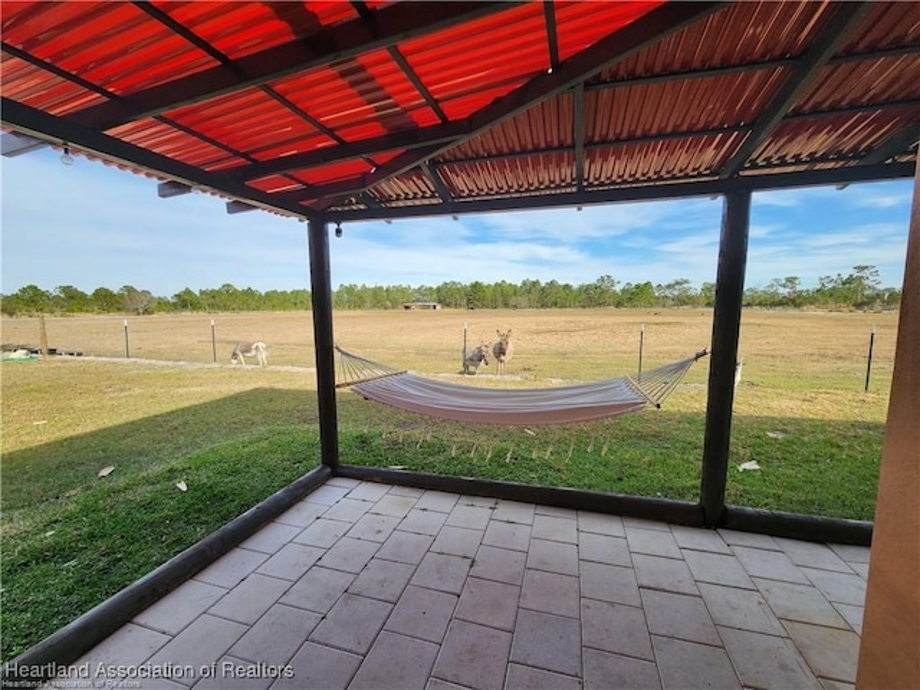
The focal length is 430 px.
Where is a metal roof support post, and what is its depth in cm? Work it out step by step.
Location: (723, 354)
Edges: (709, 526), (738, 190)
Size in the image = √((738 − 709)² + (526 − 190)²) = 337 px
True size ≈ 265.2 cm
Depth = focal length × true size / size in the image = 430 × 265.2 / 337 = 338.4 cm
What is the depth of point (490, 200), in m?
3.613
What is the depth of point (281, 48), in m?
1.970
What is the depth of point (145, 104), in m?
2.191
